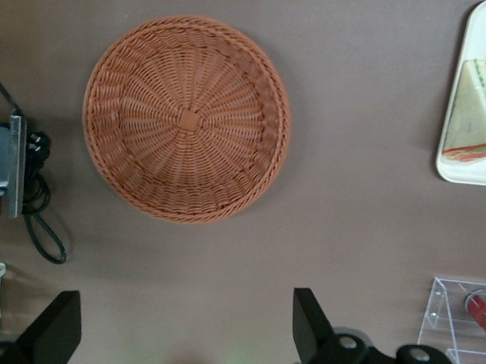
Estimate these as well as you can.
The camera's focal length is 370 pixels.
Is the basket at (186, 122) over 20 cm wide?
Answer: Yes
Determine if the sandwich sits right or left of the basket at (186, 122) in the picture.
Answer: Right
